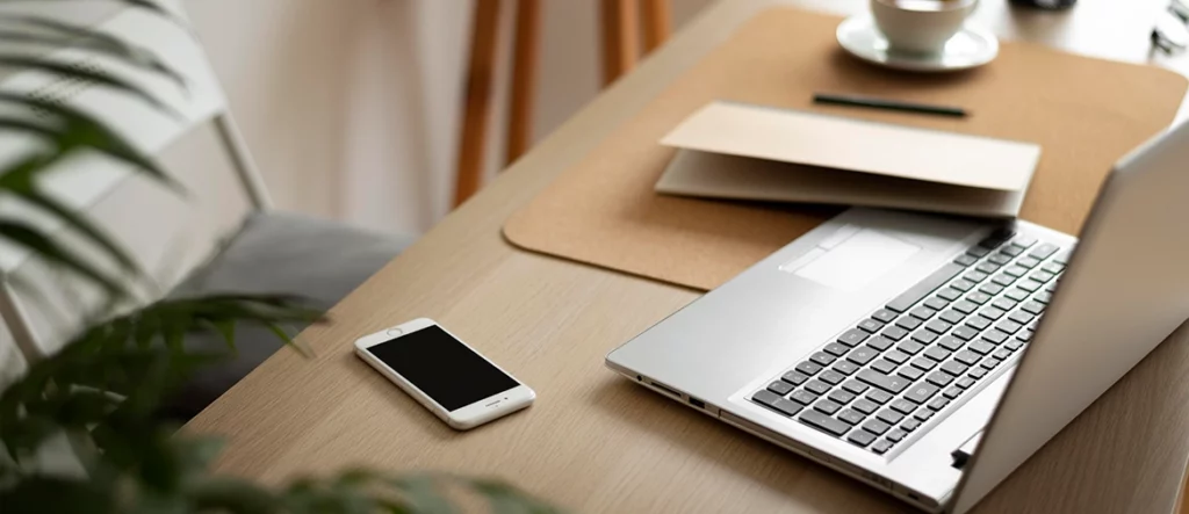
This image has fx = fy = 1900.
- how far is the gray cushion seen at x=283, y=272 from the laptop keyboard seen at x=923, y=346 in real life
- 2.6ft
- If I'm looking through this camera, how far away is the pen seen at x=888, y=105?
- 5.9ft
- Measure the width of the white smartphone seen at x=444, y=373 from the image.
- 0.2ft
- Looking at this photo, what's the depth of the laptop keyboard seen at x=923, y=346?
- 4.7ft
